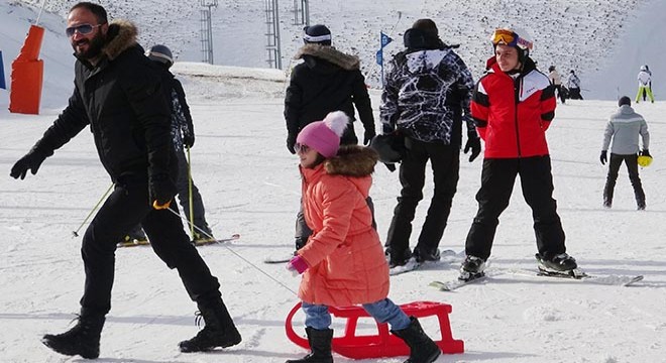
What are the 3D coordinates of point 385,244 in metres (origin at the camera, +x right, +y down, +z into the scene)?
(0.39, 0.46, 13.45)

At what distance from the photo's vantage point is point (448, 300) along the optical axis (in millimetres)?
11008

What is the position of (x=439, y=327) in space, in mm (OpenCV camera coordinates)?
(564, 772, 9672)

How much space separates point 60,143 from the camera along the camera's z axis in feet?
30.8

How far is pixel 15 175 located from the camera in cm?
941

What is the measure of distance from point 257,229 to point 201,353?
349 inches

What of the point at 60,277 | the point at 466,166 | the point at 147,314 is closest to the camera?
the point at 147,314

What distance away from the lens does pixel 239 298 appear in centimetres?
1156

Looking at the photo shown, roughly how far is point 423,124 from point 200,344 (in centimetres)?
392

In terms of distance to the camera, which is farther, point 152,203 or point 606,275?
point 606,275

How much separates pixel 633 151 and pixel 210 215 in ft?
20.2

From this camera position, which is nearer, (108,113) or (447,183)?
(108,113)

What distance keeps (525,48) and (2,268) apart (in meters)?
4.88

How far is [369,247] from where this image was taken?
8.03 m

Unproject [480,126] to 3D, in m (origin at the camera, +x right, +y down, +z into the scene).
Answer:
(0.95, -0.36, 11.80)

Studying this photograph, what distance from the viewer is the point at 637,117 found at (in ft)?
76.7

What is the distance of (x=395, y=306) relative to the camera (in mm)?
8187

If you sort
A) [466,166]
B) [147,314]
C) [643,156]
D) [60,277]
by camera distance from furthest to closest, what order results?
[466,166], [643,156], [60,277], [147,314]

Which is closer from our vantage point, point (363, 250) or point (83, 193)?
point (363, 250)

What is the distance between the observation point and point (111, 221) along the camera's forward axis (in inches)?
338

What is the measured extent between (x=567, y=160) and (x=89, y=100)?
22.4 metres

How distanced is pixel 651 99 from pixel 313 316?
5166cm

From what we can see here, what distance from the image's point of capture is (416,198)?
12.9m
